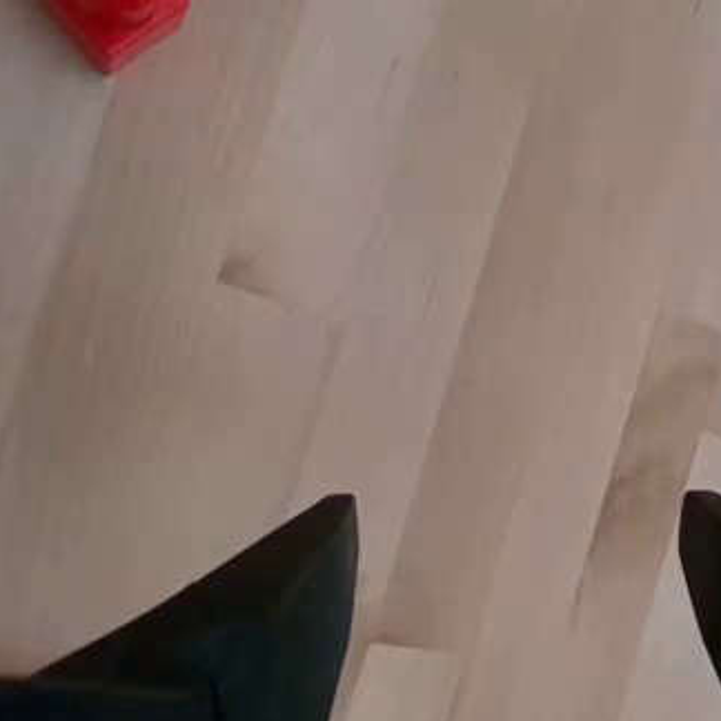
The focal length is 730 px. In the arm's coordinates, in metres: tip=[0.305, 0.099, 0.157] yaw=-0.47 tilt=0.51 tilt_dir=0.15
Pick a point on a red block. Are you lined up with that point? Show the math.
Red block: at (110, 36)
Spot straight below the gripper: (286, 419)
Error right in the picture: about -0.055 m
Error up in the picture: about 0.115 m
Picture right, in the arm's axes = (cos(yaw), sin(yaw)) = (cos(-0.47), sin(-0.47)) = (0.892, -0.453)
Picture up, in the arm's axes = (-sin(yaw), cos(yaw)) = (0.453, 0.892)
Move = error right * picture right + error up * picture up = -0.055 * (0.892, -0.453) + 0.115 * (0.453, 0.892) = (0.003, 0.127) m
Goal = tip + move = (0.305, 0.099) + (0.003, 0.127) = (0.308, 0.226) m
Distance to move = sqrt(0.003^2 + 0.127^2) = 0.127 m
Lined up (within 0.02 m)? 0.127 >= 0.02, so no
